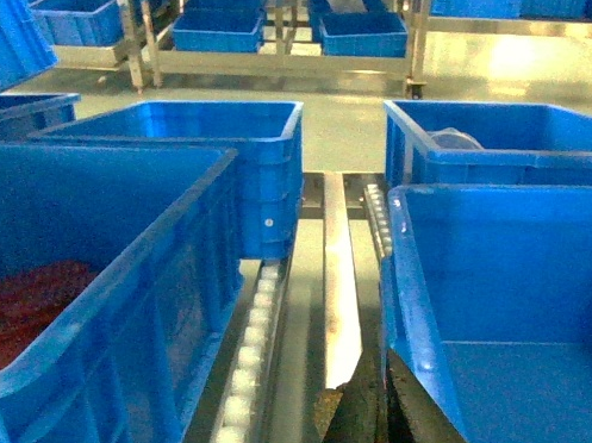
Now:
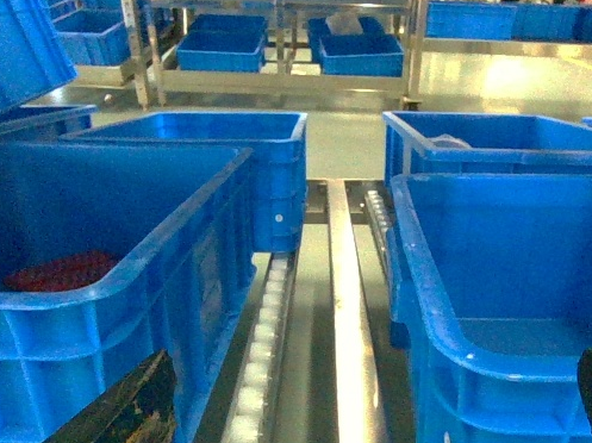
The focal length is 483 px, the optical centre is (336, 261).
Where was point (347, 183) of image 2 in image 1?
[345, 177]
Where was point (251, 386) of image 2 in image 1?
[232, 425]
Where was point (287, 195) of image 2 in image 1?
[278, 198]
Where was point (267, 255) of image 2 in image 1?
[257, 262]
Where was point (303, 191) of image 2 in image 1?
[297, 188]
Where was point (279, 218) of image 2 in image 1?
[269, 223]
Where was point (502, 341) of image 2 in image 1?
[509, 369]
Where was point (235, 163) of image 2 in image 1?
[215, 171]
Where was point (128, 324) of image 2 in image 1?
[55, 409]
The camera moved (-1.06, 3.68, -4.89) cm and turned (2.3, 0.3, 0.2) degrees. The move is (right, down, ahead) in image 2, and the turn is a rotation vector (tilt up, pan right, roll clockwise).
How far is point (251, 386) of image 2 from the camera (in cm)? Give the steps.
In image 1: (232, 425)
Lens distortion: small
With the camera's turn undone = (232, 425) rotated by (-2.3, -0.3, -0.2) degrees = (228, 448)
Parallax in y = 448 - 386 = 62 px
Pixels from centre = 448 - 261 = 187 px
Depth = (focal length * move down - pixels from centre * move ahead) / parallax = (483 * 3.68 - 187 * (-4.89)) / 62 = (1777.44 - (-914.43)) / 62 = 2691.87 / 62 = 43.4 cm
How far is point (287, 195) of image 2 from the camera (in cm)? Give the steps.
In image 1: (278, 198)
Lens distortion: small
With the camera's turn undone = (278, 198) rotated by (-2.3, -0.3, -0.2) degrees = (276, 218)
Parallax in y = 218 - 195 = 23 px
Pixels from centre = 218 - 261 = -43 px
Depth = (focal length * move down - pixels from centre * move ahead) / parallax = (483 * 3.68 - (-43) * (-4.89)) / 23 = (1777.44 - 210.27) / 23 = 1567.17 / 23 = 68.1 cm
